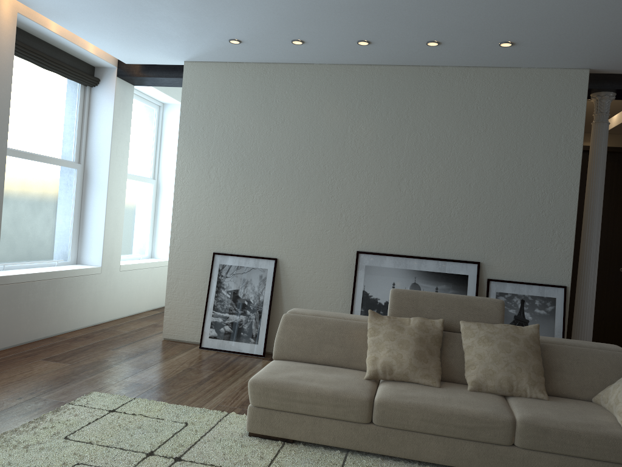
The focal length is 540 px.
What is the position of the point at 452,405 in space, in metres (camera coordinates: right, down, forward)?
(0.82, 0.99, 3.10)

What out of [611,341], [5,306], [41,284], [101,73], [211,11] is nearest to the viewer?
[211,11]

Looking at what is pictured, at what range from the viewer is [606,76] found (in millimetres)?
5186

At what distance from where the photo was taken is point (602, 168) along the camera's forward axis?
5314mm

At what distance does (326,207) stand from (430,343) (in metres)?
2.22

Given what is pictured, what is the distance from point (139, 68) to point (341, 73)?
7.95ft

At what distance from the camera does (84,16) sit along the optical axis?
185 inches

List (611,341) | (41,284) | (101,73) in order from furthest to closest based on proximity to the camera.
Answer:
(611,341) → (101,73) → (41,284)

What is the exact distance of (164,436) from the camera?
3222 millimetres

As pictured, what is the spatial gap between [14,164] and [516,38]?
475cm

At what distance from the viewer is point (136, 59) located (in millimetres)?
5852

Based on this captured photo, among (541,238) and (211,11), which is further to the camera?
(541,238)

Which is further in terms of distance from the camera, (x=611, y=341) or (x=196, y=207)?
(x=611, y=341)

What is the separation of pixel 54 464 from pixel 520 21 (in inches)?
165

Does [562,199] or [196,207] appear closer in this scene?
[562,199]

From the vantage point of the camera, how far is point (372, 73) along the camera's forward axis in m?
5.36

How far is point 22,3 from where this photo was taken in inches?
188

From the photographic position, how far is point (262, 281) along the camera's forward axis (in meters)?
5.53

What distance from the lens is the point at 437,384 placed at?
11.1ft

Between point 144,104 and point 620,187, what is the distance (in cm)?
685

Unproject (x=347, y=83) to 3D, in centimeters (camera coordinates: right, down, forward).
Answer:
(36, -150, 541)

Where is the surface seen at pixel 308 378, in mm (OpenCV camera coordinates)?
(-13, 907, 3374)

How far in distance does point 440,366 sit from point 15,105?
4648mm
